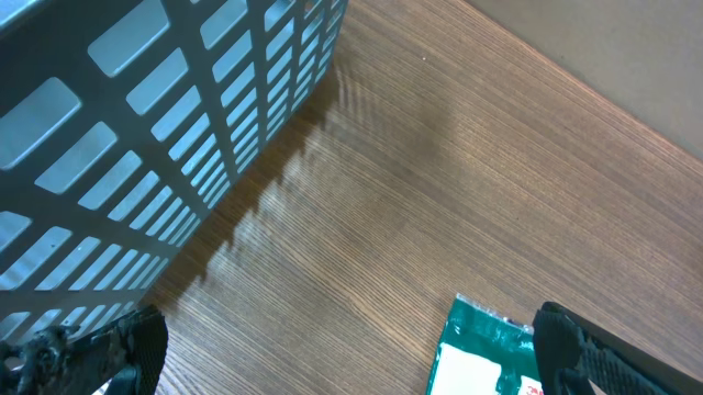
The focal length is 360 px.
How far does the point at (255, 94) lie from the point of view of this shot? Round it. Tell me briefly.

The camera is 22cm from the point at (255, 94).

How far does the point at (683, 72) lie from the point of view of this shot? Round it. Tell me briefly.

The camera is 37cm from the point at (683, 72).

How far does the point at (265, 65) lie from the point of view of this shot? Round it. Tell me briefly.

The camera is 20cm from the point at (265, 65).

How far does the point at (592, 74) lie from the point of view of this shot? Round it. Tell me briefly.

The camera is 43cm from the point at (592, 74).

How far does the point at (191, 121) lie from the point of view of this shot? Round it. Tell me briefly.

The camera is 17cm from the point at (191, 121).

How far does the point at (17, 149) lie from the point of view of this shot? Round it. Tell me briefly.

The camera is 9cm from the point at (17, 149).

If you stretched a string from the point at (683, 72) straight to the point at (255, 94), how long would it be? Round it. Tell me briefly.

The distance is about 43cm.

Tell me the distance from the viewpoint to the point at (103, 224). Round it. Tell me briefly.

15cm, roughly.

